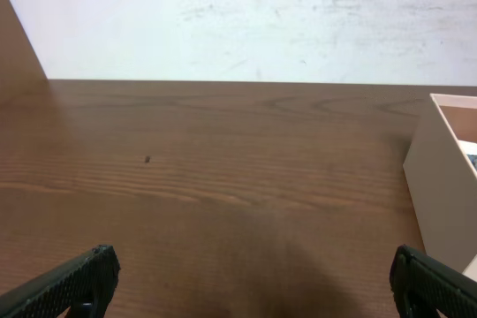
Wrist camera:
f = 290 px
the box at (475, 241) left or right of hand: right
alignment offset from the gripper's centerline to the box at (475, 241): 15.2 centimeters to the right and 6.1 centimeters down
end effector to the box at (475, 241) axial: 7.6 centimeters
